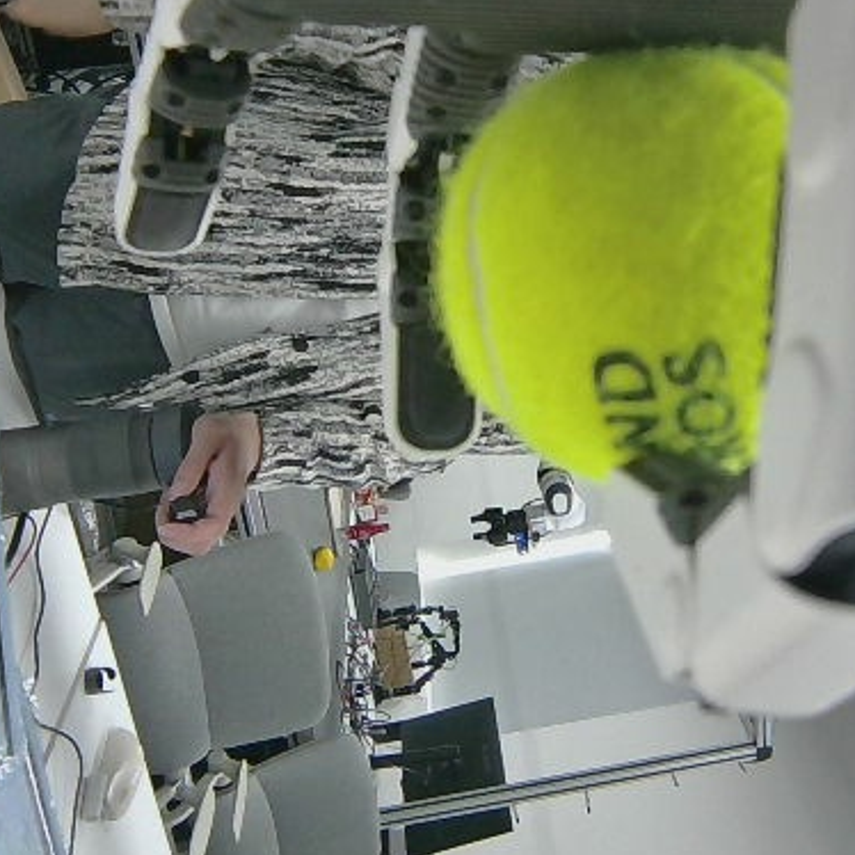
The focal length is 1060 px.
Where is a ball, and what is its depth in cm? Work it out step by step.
Pixel: (606, 218)
Edges: (585, 475), (622, 56)
Apparent size = √((622 - 585)² + (475 - 56)²) = 421 px
Real size ≈ 4.3 cm
Depth = focal length × real size / apparent size = 1060 × 4.3 / 421 = 10.8 cm
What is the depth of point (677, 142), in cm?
10.1
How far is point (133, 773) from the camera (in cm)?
128.3
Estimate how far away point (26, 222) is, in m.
1.112
